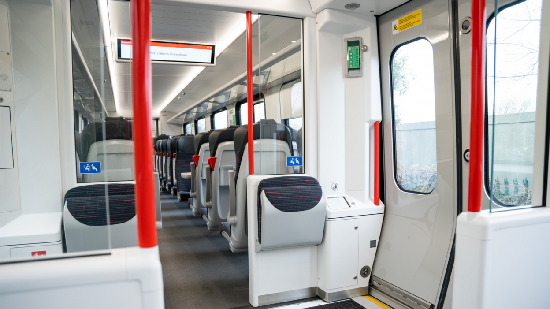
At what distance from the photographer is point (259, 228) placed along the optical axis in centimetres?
274

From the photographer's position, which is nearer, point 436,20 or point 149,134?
point 149,134

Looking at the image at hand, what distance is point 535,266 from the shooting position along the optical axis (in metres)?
1.50

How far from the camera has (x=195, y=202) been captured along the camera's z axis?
5984 mm

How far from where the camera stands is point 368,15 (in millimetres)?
3014

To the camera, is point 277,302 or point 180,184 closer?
point 277,302

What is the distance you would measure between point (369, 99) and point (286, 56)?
832 millimetres

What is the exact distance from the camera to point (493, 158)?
1.46m

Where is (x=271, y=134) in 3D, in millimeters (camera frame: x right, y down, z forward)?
(-29, -174, 3008)

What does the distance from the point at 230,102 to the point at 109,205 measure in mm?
7368

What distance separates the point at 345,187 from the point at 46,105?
7.67 feet

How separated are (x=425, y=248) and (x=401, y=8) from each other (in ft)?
6.41

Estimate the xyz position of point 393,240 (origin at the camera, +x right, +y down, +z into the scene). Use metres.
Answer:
(1.03, 0.75, 2.98)

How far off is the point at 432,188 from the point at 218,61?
4625mm

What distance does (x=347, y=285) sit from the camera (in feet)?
9.80

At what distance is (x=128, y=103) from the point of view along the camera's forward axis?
1.09 metres

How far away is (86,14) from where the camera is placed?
2.16 meters

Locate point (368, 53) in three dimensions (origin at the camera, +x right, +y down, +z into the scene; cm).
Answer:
(82, -89, 301)

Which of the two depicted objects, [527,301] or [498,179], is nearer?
[527,301]

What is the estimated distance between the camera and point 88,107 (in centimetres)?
192

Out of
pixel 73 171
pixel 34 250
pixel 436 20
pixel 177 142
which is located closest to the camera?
pixel 34 250

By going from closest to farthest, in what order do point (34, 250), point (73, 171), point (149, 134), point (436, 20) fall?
point (149, 134) → point (34, 250) → point (73, 171) → point (436, 20)

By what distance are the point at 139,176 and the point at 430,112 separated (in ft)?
7.83
